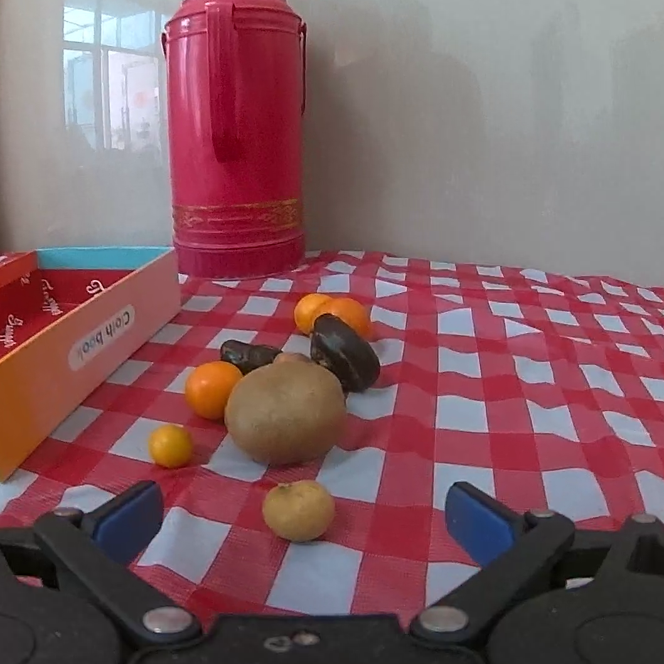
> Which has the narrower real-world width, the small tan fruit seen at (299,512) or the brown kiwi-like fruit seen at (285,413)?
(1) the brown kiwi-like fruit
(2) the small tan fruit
(2) the small tan fruit
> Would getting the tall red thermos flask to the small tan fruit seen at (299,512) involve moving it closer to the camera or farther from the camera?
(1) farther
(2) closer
(2) closer
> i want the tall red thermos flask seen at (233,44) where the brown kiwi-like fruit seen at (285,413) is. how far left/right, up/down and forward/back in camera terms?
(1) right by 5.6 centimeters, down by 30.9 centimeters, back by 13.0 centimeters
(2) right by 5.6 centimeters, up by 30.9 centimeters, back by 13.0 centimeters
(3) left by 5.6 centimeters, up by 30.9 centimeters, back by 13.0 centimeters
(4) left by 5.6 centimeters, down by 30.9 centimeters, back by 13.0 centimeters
(1) right by 5.6 centimeters, down by 30.9 centimeters, back by 13.0 centimeters
